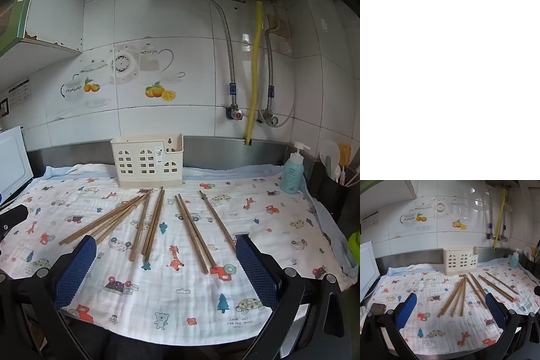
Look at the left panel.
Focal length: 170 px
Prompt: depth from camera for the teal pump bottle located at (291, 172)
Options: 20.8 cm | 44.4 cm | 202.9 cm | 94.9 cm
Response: 44.4 cm

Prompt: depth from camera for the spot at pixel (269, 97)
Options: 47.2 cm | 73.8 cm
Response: 47.2 cm

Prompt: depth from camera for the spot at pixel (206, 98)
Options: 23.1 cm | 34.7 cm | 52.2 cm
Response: 52.2 cm

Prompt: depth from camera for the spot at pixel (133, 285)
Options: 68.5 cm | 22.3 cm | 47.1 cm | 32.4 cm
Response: 22.3 cm

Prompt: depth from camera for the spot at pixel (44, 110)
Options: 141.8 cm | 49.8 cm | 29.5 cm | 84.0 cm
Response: 49.8 cm

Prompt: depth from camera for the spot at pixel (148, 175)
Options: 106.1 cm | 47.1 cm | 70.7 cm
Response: 47.1 cm

